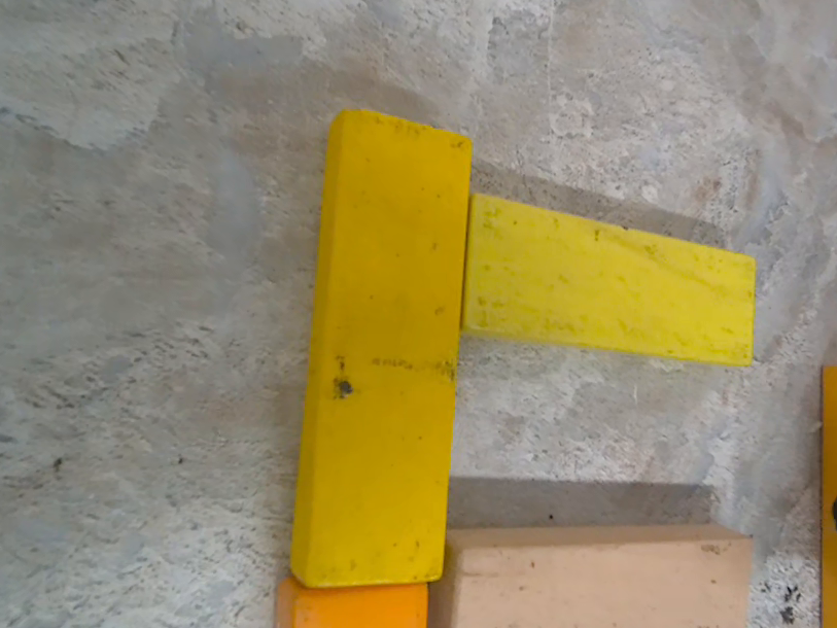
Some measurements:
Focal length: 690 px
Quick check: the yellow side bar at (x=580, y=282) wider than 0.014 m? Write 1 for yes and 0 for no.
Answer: 1
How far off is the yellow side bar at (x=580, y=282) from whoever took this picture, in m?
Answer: 0.161 m
